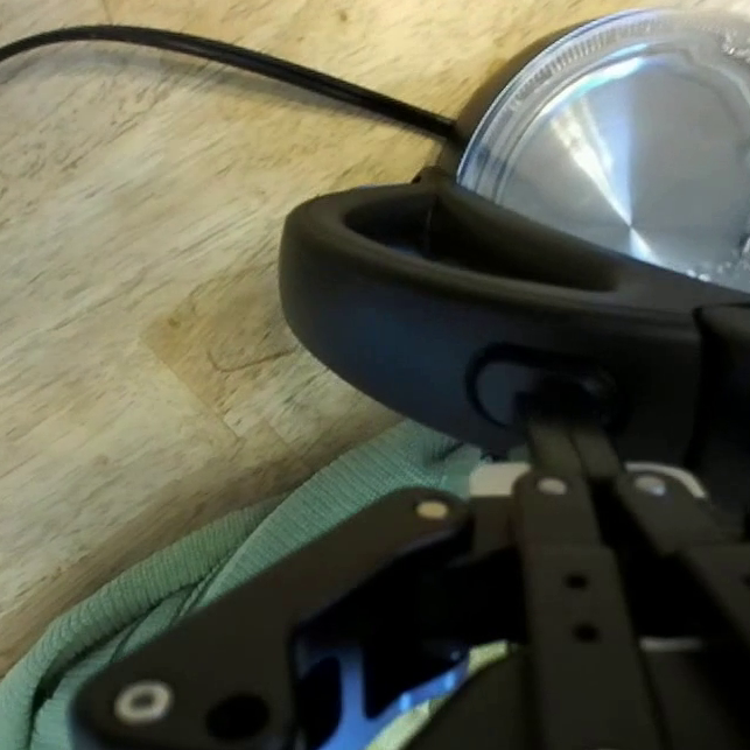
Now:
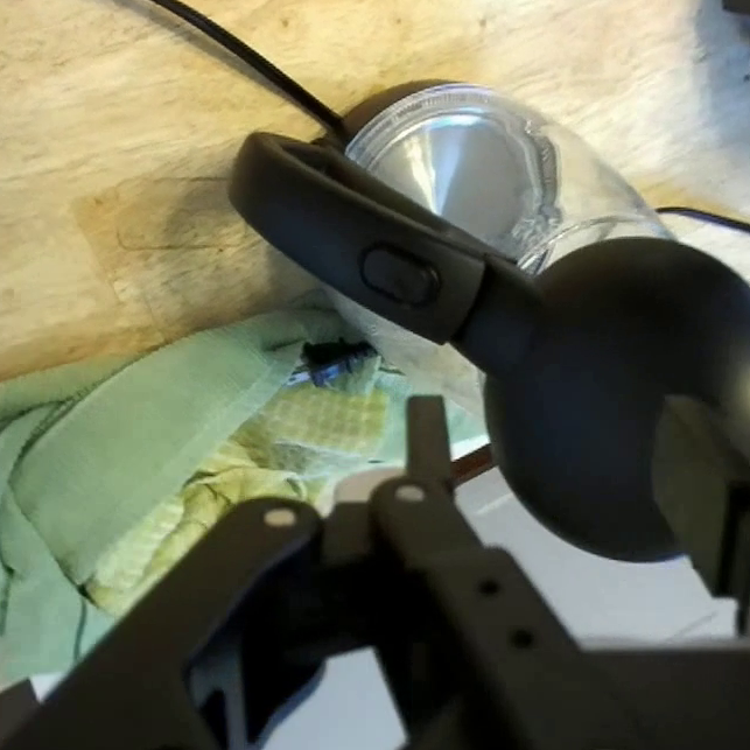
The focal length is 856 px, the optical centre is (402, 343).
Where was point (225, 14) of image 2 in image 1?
[258, 32]
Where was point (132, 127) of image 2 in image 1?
[185, 218]
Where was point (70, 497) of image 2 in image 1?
hidden
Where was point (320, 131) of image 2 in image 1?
[432, 148]
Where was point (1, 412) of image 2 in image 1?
[125, 615]
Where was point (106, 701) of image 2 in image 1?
on the gripper
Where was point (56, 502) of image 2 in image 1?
hidden
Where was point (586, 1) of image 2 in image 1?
out of view
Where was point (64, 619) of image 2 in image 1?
out of view
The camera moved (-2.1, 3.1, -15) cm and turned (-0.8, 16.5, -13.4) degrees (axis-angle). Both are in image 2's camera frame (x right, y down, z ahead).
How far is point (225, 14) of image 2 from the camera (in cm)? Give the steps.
Same point in image 1: (258, 32)
Lens distortion: small
Without the rotation = (258, 32) rotated by (0.8, -16.5, 13.4) degrees = (73, -66)
Disparity in x = 73 − 225 = -152 px
Pixels from centre = 73 − 402 = -329 px
Depth = (focal length × move right − pixels from centre × move ahead) ÷ disparity = (856 × (-2.1) − (-329) × (-15)) ÷ (-152) = (-1797.6 − 4935) ÷ (-152) = -6732.6 ÷ (-152) = 44.3 cm
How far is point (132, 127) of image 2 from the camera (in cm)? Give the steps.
Same point in image 1: (185, 218)
Lens distortion: small
Without the rotation = (185, 218) rotated by (0.8, -16.5, 13.4) degrees = (-62, 106)
Disparity in x = -62 − 132 = -194 px
Pixels from centre = -62 − 402 = -464 px
Depth = (focal length × move right − pixels from centre × move ahead) ÷ disparity = (856 × (-2.1) − (-464) × (-15)) ÷ (-194) = (-1797.6 − 6960) ÷ (-194) = -8757.6 ÷ (-194) = 45.1 cm
